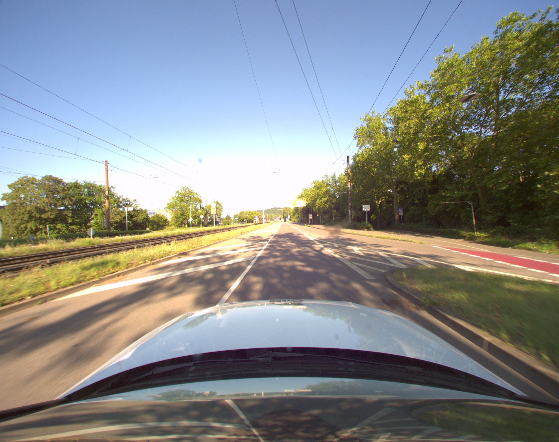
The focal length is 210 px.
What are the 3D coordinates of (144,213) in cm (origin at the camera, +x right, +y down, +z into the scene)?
(-3471, -204, 5488)

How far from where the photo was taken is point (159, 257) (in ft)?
27.0

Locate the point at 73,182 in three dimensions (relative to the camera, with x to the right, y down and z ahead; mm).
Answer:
(-42005, -7687, 43558)

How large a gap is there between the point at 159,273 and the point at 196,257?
278 centimetres

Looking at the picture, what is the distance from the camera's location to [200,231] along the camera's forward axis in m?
33.6

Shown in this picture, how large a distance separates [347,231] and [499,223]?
40.9 ft

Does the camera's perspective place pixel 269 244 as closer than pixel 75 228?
Yes

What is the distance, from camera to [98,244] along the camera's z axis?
1520cm

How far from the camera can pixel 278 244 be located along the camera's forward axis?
540 inches

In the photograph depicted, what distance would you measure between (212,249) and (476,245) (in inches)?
601

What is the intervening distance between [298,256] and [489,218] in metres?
15.6

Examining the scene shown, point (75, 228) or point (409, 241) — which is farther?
point (75, 228)

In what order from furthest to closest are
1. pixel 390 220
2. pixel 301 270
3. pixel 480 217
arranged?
1. pixel 390 220
2. pixel 480 217
3. pixel 301 270

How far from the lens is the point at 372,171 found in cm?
3114

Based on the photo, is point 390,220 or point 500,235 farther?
point 390,220

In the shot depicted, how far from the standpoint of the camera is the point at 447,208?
17.8m

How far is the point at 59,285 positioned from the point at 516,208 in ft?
77.1

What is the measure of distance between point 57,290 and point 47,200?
49.4m

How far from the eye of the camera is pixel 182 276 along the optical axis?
6.02 m

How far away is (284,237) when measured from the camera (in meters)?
18.8

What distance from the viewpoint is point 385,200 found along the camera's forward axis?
48500 mm

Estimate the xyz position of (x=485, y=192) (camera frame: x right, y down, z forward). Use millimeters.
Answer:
(17240, -2327, 17112)

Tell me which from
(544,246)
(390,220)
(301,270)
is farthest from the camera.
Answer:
(390,220)
